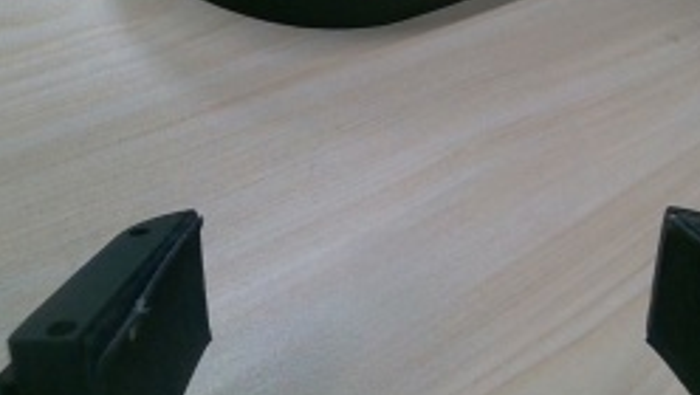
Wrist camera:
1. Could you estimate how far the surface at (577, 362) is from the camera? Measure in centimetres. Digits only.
16.1
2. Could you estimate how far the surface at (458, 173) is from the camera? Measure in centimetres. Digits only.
18.7
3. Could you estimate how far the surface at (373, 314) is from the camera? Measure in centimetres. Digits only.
15.6
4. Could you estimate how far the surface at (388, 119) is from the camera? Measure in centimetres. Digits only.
19.2
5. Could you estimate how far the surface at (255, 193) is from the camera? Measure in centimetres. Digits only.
16.7
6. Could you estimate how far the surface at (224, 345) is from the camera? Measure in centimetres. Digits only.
14.4
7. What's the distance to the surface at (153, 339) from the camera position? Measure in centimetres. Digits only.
8.0
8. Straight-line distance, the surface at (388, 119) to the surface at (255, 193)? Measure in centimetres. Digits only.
5.0
